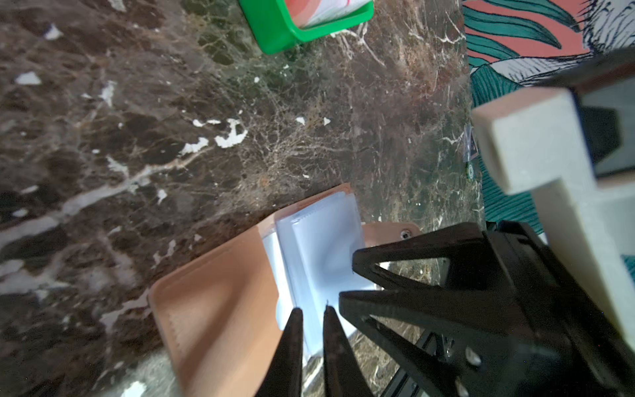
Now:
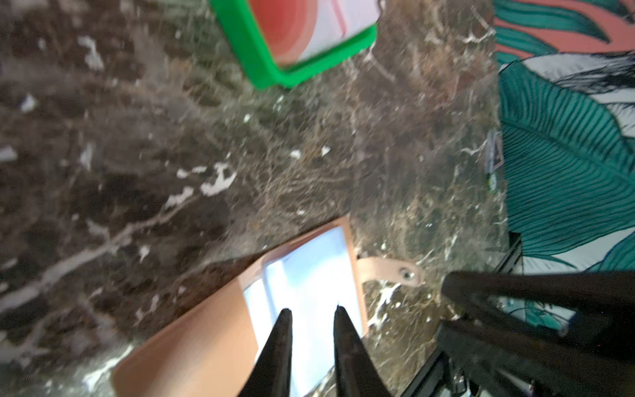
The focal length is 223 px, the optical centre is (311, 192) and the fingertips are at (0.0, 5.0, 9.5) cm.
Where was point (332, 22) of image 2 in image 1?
out of view
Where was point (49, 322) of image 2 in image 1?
[67, 255]
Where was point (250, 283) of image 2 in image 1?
[267, 234]
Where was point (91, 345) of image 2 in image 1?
[109, 283]
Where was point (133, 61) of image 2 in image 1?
[153, 9]
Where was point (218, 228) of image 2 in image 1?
[231, 181]
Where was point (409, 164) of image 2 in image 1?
[399, 144]
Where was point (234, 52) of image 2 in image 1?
[245, 16]
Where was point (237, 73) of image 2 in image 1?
[248, 37]
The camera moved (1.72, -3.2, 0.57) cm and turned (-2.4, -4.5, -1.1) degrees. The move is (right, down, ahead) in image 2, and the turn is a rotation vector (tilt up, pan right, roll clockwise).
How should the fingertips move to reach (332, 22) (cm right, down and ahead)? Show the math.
In image 1: out of view, so can't triangulate
Depth ≈ 11.4 cm
Right of the camera ≈ 1.1 cm
Down from the camera ≈ -8.2 cm
From the fingertips = (right, down, depth) - fingertips = (1.1, -8.2, 11.4) - (0.0, 5.0, 9.5) = (1.1, -13.2, 1.9) cm
Would the fingertips close on that exact spot? no
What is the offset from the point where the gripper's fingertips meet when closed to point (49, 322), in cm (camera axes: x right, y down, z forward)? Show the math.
In image 1: (67, 255)
Lens distortion: small
Corrected for the turn = (67, 255) rotated by (2.4, 4.5, 1.1) degrees = (104, 237)
Shift in y = 237 - 322 = -85 px
Pixels from centre = 237 - 192 = 45 px
Depth = (focal length · move down - pixels from centre · move ahead) / shift = (223 · (-3.2) - 45 · 0.57) / (-85) = (-713.6 - 25.65) / (-85) = -739.25 / (-85) = 8.7 cm
Right of the camera ≈ -10.3 cm
Down from the camera ≈ 4.8 cm
From the fingertips = (right, down, depth) - fingertips = (-10.3, 4.8, 8.7) - (0.0, 5.0, 9.5) = (-10.3, -0.2, -0.8) cm
Would the fingertips close on that exact spot? no
